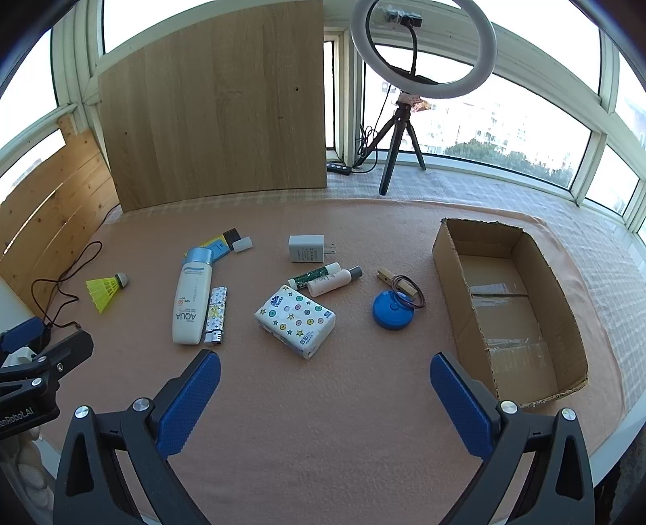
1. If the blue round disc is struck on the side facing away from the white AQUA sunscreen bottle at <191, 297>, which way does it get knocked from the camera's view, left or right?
left
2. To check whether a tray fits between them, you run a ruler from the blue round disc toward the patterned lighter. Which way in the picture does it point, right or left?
left
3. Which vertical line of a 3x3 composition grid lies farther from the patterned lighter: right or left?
right
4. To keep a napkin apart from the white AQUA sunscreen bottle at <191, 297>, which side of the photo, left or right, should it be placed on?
right
